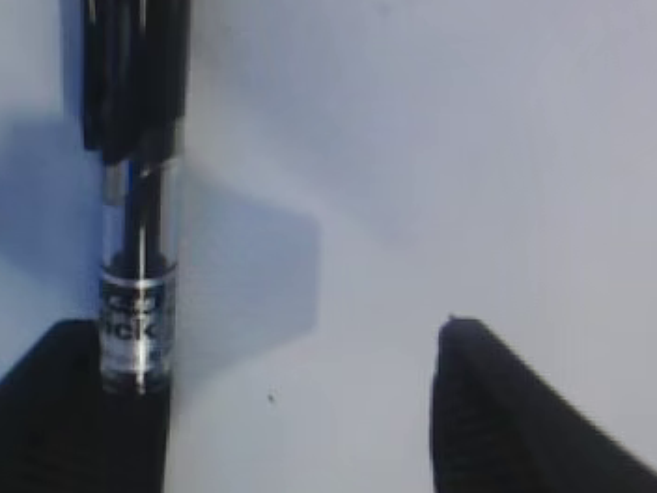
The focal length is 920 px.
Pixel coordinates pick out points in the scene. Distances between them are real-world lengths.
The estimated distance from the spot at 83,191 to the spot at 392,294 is 5.3 centimetres.
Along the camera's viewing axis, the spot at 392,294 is 15.3 centimetres out.
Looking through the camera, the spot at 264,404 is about 15.6 centimetres away.
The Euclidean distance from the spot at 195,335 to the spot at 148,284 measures 2.0 centimetres.
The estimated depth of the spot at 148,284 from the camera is 13.0 centimetres.
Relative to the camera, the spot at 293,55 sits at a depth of 13.0 centimetres.
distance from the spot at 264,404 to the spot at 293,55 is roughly 6.0 centimetres
